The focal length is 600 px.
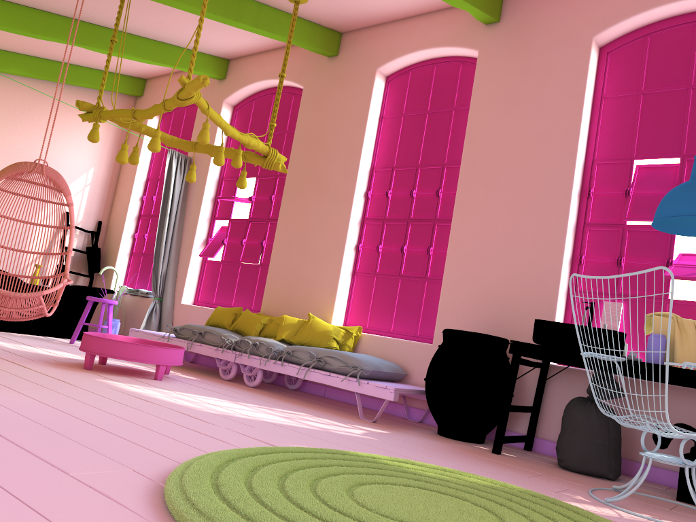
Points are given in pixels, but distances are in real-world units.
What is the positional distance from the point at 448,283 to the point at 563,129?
166 centimetres

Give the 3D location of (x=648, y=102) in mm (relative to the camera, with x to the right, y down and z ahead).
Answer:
(2492, -1370, 5006)

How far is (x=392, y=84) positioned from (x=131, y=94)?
4852mm

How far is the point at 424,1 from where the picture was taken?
19.7 ft

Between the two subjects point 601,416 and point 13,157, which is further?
point 13,157

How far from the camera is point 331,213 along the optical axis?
21.7 ft

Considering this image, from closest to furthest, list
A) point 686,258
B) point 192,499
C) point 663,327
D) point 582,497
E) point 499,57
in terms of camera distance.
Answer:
point 192,499
point 582,497
point 663,327
point 686,258
point 499,57

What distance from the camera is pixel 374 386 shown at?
4855 millimetres

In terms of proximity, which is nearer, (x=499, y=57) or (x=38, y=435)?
(x=38, y=435)

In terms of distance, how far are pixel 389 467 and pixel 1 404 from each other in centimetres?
196

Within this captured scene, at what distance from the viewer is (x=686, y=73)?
487 cm

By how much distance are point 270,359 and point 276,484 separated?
3.46 meters

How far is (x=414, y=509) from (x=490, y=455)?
2148mm

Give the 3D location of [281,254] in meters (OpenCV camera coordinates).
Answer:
(-0.77, -0.16, 6.97)

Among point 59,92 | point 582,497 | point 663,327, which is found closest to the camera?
point 582,497

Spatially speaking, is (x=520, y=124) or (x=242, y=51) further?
(x=242, y=51)

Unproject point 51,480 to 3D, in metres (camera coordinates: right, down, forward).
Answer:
(-0.96, 0.69, 1.96)

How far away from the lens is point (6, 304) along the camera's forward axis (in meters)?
4.59

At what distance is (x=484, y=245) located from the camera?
17.8ft

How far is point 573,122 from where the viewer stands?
5135mm

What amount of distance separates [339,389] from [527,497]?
3.44m

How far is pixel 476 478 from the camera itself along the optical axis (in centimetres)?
299

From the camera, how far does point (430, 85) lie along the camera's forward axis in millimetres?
6409
